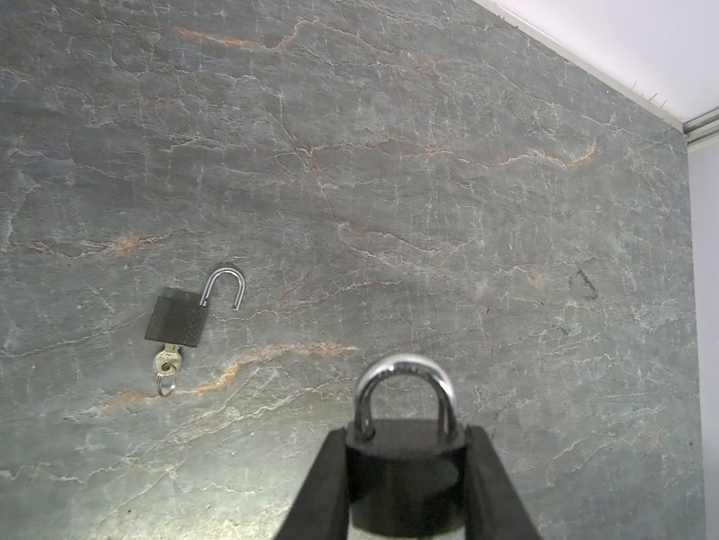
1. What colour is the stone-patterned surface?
Grey with some orange-brown veins.
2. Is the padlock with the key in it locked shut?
No, its shackle is open.
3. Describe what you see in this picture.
A gripper holds one padlock above a stone-patterned surface, where another padlock lies with a key in it.
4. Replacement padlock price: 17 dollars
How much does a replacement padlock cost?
A replacement padlock costs 17 dollars.
5. Along the camera's optical axis, how much farther is point column 669, row 252 than point column 385, row 31? Reply in plain English.
Relative to point column 385, row 31, point column 669, row 252 is further back by 0.092 metres.
6. Quick one: depth of the grey marbled table at column 431, row 173? Reply in plain English.
The camera depth at the grey marbled table at column 431, row 173 is 0.340 metres.
7. how much behind the small square black padlock at column 176, row 322 is point column 348, row 237
Reply in plain English.
From the viewpoint, point column 348, row 237 is farther than the small square black padlock at column 176, row 322 by approximately 0.055 metres.
